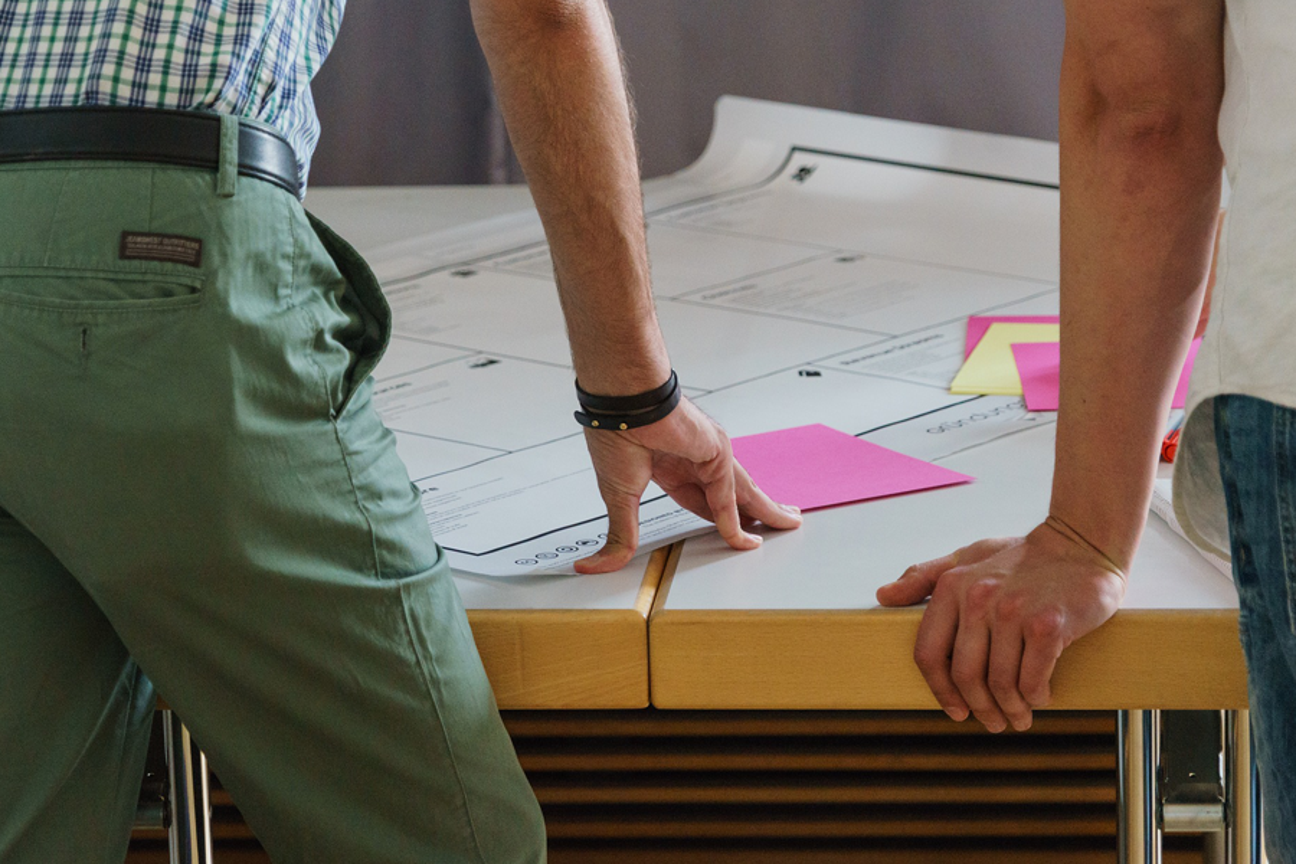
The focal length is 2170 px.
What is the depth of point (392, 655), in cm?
122.5
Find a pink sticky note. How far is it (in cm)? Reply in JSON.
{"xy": [831, 467], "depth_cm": 155.5}
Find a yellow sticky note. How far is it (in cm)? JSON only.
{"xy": [998, 359], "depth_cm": 181.3}
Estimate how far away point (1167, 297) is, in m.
1.240
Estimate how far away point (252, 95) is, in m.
1.262
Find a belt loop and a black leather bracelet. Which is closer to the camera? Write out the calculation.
Belt loop: at (228, 157), depth ~ 120.9 cm
Black leather bracelet: at (631, 414), depth ~ 138.3 cm
Comparison: 120.9 < 138.3
Closer to the camera: belt loop
